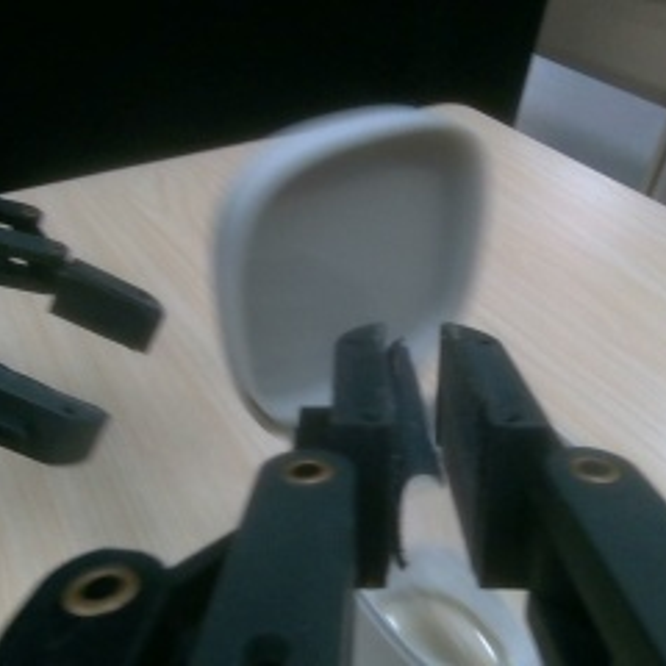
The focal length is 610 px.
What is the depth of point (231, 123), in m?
0.827
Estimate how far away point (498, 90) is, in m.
1.164
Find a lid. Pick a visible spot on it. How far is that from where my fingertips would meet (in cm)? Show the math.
Where the fingertips would meet: pixel (404, 367), depth: about 11.2 cm
Lid: pixel (353, 278), depth: about 15.1 cm
Ahead = object depth - fingertip depth = 15.1 - 11.2 = 3.9 cm
Right of the fingertips: about -1.0 cm
Down from the fingertips: about -2.0 cm
Distance = sqrt(ahead^2 + right^2 + down^2) = sqrt(3.9^2 + (-1.0)^2 + (-2.0)^2) = 4.5 cm
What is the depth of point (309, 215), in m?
0.128
